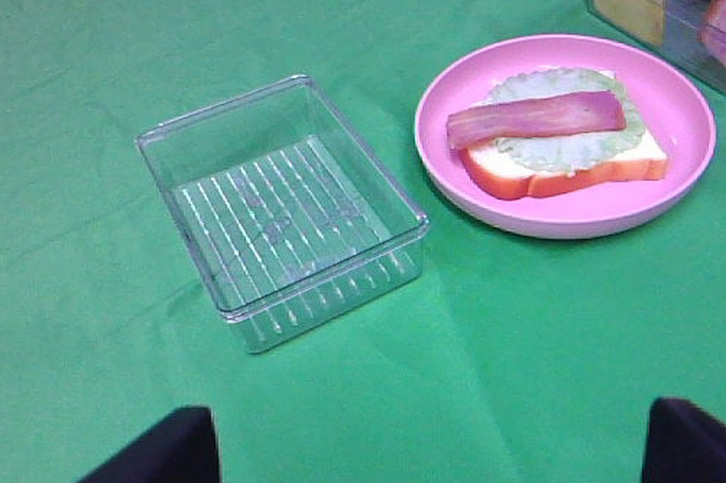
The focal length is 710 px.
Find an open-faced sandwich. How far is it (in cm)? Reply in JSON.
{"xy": [554, 130], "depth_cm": 50.6}
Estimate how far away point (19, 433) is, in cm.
40.6
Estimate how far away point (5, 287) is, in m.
0.478
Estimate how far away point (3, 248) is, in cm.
50.3
